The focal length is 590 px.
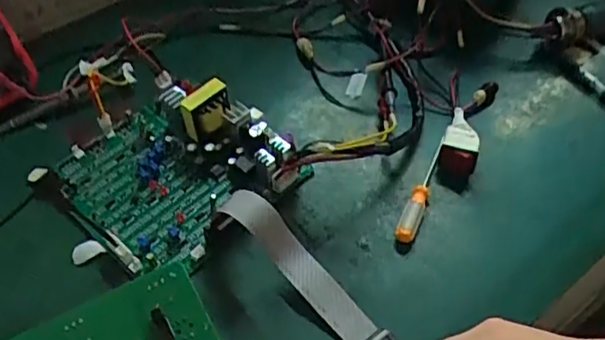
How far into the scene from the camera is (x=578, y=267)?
455mm

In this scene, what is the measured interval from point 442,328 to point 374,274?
0.063m

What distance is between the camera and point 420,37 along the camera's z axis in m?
0.634

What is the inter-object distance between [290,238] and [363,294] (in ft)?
0.224

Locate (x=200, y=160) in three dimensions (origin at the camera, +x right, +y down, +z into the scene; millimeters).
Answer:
(-87, -8, 500)

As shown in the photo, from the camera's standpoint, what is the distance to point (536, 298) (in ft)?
1.457

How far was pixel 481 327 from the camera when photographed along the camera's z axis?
1.194 ft

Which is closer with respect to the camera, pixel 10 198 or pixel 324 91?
pixel 10 198

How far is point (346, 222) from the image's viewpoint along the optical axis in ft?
1.571

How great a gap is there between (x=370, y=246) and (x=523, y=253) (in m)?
0.120

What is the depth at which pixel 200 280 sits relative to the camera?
1.479ft

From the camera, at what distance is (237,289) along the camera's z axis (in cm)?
44.4

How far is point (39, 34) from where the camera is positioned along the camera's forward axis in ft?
1.969

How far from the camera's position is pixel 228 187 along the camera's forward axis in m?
0.494

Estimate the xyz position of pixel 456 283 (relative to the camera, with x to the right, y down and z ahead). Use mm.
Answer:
(116, 85, 442)

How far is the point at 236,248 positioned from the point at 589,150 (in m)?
0.327

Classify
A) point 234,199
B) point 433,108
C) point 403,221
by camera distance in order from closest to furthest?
point 234,199
point 403,221
point 433,108

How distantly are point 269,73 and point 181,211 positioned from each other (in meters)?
0.177

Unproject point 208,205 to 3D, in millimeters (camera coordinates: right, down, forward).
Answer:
(-78, 29, 482)

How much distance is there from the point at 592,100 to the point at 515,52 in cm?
8.6

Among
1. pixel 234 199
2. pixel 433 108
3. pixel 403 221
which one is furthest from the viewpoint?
pixel 433 108

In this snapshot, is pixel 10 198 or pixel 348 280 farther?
pixel 10 198

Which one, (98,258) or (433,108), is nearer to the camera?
(98,258)
